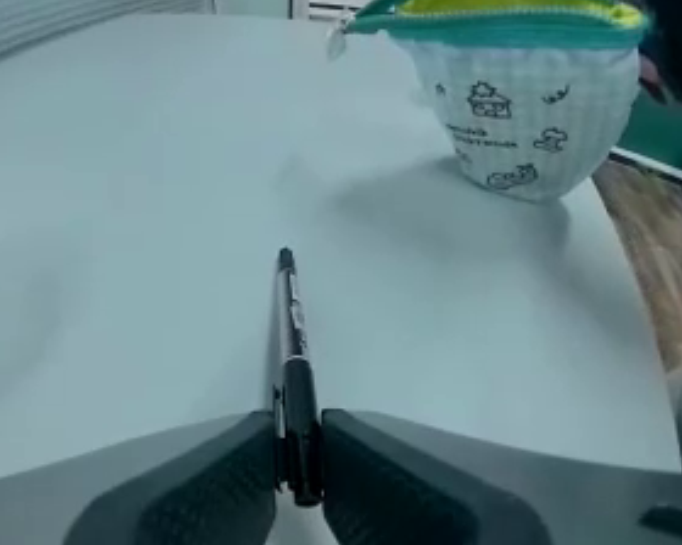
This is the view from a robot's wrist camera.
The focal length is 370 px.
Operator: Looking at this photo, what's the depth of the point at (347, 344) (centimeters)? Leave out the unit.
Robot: 17.9
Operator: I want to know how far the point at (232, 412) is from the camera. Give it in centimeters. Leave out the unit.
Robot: 14.8
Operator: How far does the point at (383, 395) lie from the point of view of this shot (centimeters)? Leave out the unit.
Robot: 16.2
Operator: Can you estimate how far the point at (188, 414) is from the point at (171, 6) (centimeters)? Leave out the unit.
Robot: 131.1
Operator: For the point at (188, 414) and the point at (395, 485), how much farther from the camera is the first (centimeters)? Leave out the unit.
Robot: 6.7
